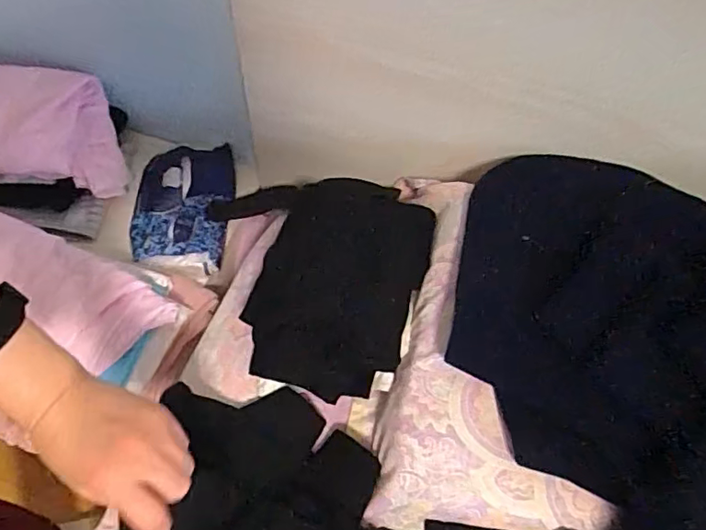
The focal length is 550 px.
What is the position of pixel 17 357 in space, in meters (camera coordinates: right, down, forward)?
(-0.219, 0.060, 0.362)

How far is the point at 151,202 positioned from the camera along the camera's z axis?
76.5 cm

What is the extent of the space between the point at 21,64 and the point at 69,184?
17.7 cm

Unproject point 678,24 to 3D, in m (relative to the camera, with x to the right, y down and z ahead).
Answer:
(0.266, -0.196, 0.453)

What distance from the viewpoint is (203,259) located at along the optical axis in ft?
2.341

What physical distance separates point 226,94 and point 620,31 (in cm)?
46.2

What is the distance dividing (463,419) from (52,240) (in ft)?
1.625

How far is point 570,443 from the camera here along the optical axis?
0.461m

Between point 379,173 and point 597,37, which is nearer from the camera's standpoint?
point 597,37

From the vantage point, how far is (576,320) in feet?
1.553

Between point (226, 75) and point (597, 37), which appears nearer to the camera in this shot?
point (597, 37)

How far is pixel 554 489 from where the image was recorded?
0.456 metres

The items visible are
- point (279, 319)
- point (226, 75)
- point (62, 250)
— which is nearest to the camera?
point (279, 319)

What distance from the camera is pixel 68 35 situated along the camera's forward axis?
705 millimetres

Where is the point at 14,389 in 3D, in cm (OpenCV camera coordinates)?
(-22.1, 8.1, 36.1)

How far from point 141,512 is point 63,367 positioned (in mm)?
112

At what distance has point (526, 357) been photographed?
47.6 cm

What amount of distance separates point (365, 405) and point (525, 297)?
0.616ft

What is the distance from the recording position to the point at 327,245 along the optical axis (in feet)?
1.903

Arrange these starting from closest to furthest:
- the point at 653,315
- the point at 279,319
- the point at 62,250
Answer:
the point at 653,315 → the point at 279,319 → the point at 62,250

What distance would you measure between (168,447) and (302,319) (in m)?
0.198

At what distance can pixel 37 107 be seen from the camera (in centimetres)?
71.0

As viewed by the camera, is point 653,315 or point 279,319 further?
point 279,319
